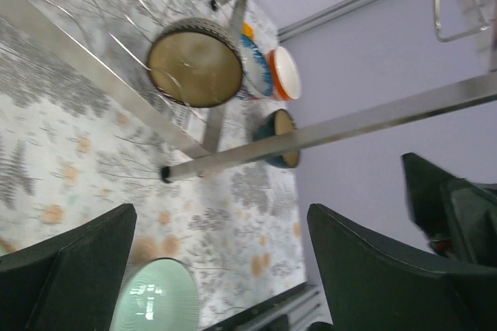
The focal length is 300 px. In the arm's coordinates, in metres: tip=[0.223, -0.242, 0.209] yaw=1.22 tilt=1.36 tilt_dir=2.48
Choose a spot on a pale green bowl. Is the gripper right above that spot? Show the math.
Pale green bowl: pixel (157, 305)
Spot straight below the gripper: (36, 230)
Error right in the image ~ 0.125 m
Error up in the image ~ -0.069 m
Image right, in the arm's axes = (cos(yaw), sin(yaw)) = (cos(1.22), sin(1.22)) = (0.344, 0.939)
Image up, in the arm's axes = (-sin(yaw), cos(yaw)) = (-0.939, 0.344)
Move = error right * image right + error up * image up = 0.125 * (0.344, 0.939) + (-0.069) * (-0.939, 0.344) = (0.108, 0.094) m
Goal = tip + move = (0.223, -0.242) + (0.108, 0.094) = (0.331, -0.148) m
Length of the move = sqrt(0.108**2 + 0.094**2) = 0.143 m
Lined up (within 0.02 m)? 0.143 >= 0.02, so no
